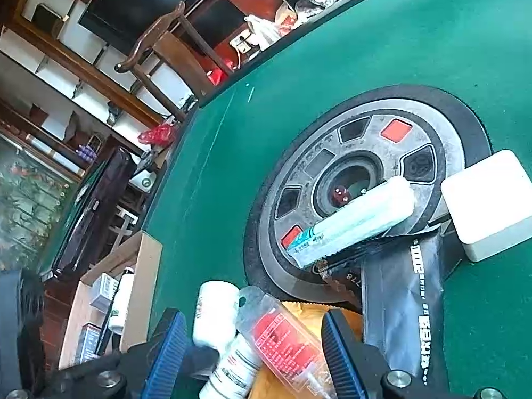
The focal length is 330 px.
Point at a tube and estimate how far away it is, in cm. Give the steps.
Location: (355, 216)
Edge pixels: (342, 208), (361, 241)
Size in pixels = √((361 - 342)² + (241 - 208)²) = 38 px
Actual size ≈ 2.1 cm
Distance = focal length · actual size / size in pixels = 330 · 2.1 / 38 = 18.2 cm
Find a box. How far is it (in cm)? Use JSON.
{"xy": [492, 203], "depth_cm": 13.4}
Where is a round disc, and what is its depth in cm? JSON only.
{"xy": [364, 168], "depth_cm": 25.2}
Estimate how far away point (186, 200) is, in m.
0.491
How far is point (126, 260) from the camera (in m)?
0.482
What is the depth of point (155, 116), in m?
2.861
